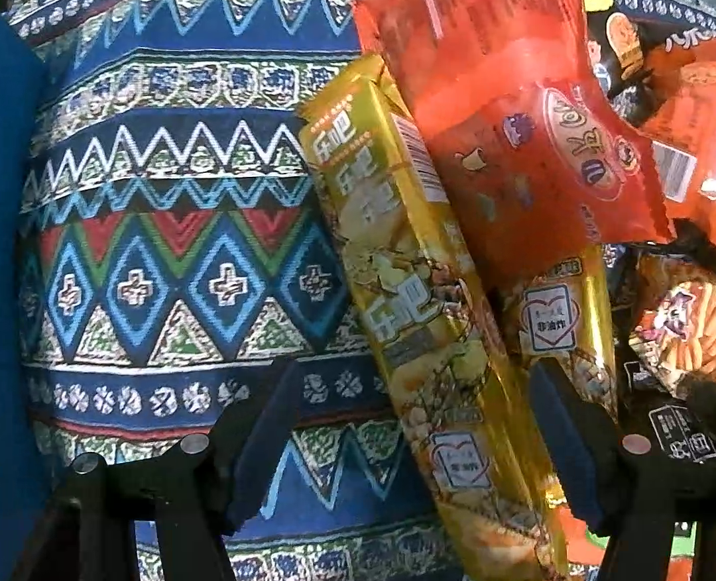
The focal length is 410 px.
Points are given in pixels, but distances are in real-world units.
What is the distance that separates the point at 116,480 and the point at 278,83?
0.157 metres

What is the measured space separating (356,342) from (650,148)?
0.125 meters

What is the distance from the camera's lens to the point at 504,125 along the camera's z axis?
11.5 centimetres

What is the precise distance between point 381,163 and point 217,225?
67mm

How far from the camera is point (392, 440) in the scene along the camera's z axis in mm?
155

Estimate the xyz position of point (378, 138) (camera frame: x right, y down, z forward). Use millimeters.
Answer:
(6, -49, 124)

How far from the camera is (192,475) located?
7.2 cm

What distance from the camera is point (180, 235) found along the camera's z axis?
144mm

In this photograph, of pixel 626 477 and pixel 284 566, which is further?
pixel 284 566

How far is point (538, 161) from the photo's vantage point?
0.362ft

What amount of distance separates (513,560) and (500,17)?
0.191 metres

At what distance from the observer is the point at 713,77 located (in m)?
0.109

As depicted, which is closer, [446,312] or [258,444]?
[258,444]

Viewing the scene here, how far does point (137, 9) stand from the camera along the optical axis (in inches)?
5.61

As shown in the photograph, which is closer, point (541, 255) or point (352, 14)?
point (541, 255)

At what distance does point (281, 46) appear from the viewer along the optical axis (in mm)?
158

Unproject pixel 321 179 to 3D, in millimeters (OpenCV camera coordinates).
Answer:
(-14, -40, 143)

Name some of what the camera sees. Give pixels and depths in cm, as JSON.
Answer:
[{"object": "gold packet", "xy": [430, 312], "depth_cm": 12.3}]
